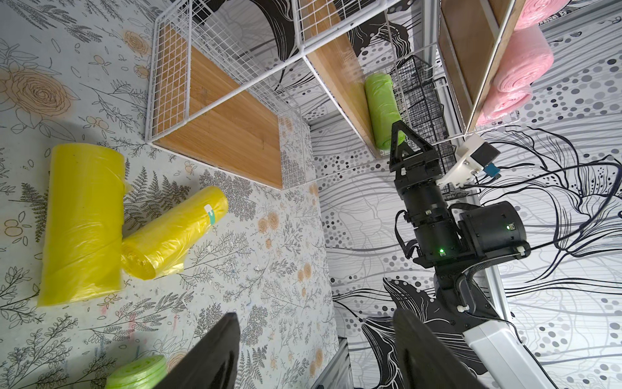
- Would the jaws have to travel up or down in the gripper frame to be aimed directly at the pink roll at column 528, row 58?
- Up.
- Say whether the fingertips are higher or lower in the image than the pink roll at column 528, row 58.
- Lower.
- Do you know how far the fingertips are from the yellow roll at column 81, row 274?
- 0.213 metres.
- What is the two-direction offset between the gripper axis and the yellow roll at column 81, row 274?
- Left by 0.194 metres; down by 0.048 metres.
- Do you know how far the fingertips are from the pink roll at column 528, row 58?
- 0.322 metres.
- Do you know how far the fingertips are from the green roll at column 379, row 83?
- 0.427 metres.
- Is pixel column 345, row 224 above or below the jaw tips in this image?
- Above.
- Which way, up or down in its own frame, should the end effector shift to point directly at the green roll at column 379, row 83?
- Up.
